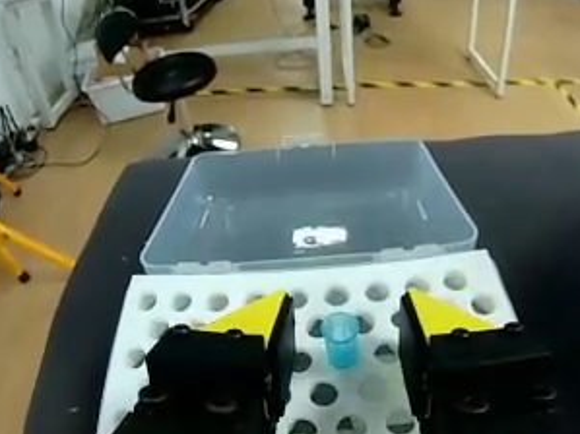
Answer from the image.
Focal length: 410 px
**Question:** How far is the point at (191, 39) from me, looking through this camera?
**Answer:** 2.56 m.

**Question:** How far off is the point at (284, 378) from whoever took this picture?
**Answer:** 0.10 m.

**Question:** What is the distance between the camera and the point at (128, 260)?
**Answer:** 0.24 m.

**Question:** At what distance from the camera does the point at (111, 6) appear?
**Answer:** 2.40 m.

